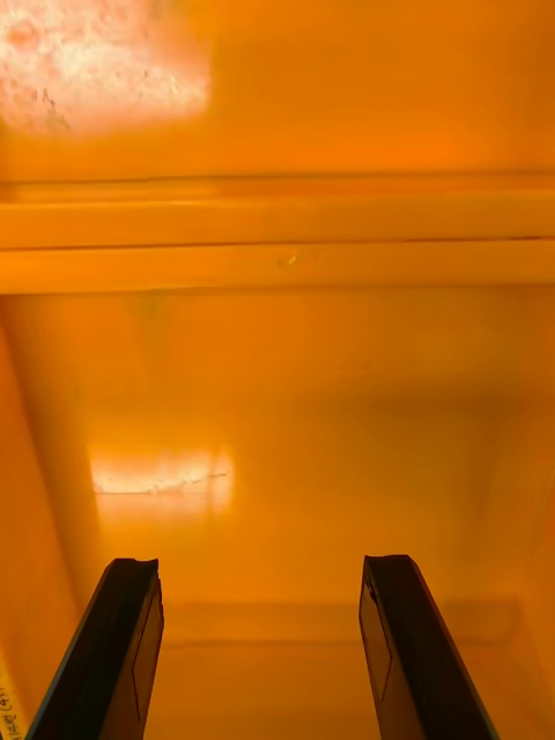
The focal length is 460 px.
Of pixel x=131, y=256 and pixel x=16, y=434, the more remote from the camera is pixel x=16, y=434.
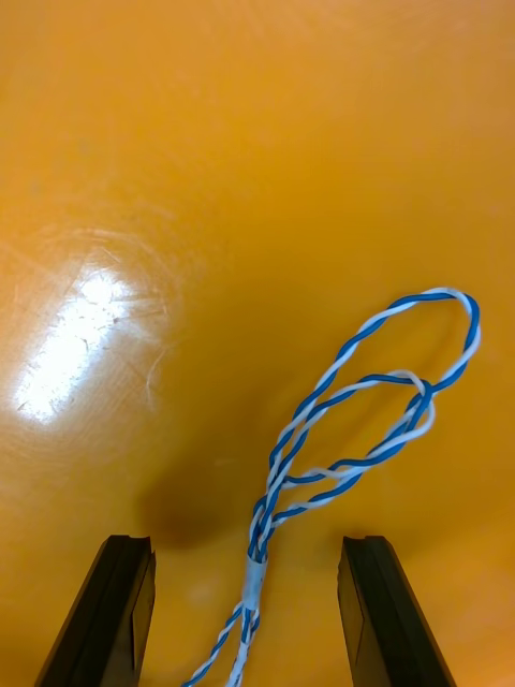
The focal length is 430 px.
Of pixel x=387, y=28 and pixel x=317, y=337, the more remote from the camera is pixel x=317, y=337.
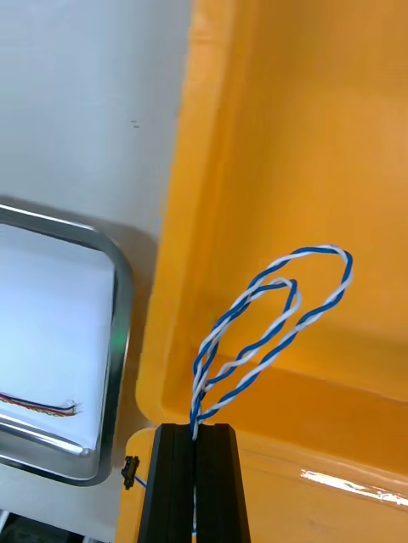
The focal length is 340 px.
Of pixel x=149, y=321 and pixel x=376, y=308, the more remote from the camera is pixel x=376, y=308.
